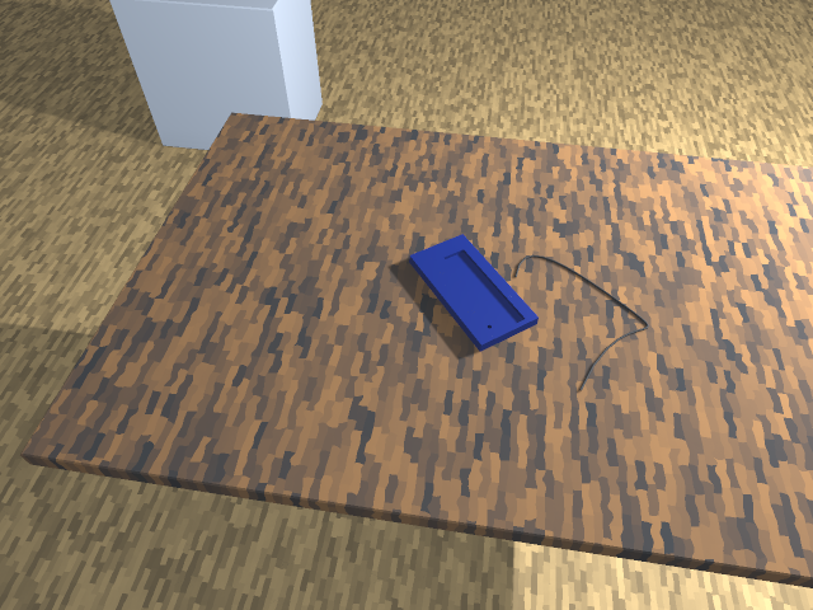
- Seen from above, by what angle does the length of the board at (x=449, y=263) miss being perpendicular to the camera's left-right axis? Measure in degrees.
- 30 deg.
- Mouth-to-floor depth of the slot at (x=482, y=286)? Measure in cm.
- 0.6 centimetres.
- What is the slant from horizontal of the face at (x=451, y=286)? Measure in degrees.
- 0 deg.
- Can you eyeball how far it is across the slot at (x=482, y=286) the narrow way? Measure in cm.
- 3.7 centimetres.
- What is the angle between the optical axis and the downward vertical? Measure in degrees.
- 40 deg.
